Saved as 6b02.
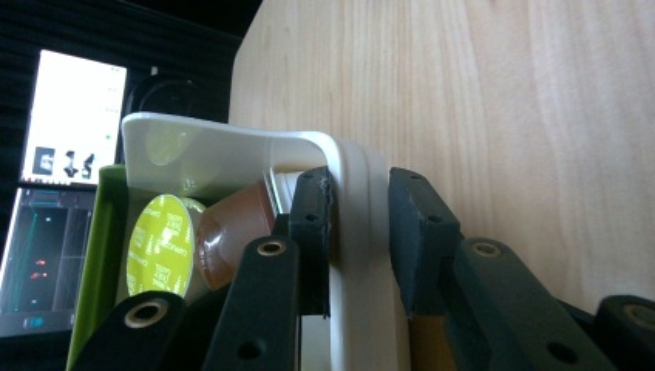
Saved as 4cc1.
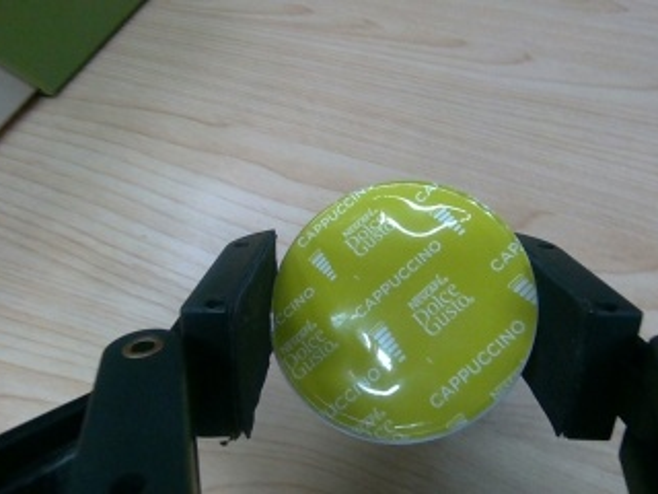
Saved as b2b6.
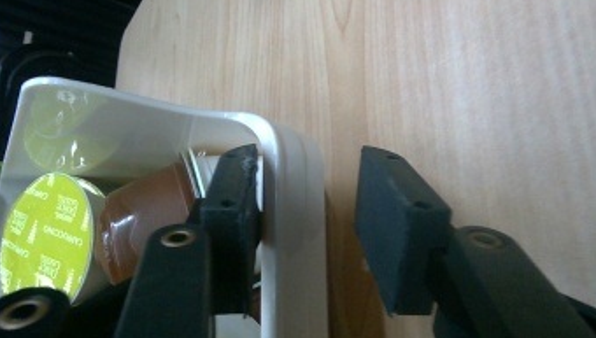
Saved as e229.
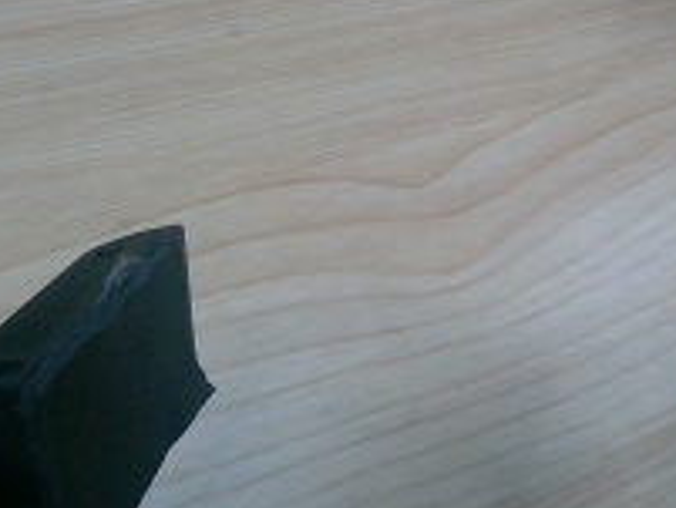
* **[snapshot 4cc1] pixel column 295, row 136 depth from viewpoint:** 7.5 inches
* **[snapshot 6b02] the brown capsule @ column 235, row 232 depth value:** 4.0 inches
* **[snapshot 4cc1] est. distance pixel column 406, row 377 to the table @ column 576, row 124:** 6.6 inches
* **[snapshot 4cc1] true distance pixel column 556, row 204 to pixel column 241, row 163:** 4.9 inches
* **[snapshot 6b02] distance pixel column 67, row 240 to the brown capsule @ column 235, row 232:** 68.4 inches
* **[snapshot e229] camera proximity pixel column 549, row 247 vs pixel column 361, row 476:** Pixel column 361, row 476
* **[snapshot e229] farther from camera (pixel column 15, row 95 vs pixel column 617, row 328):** Pixel column 15, row 95
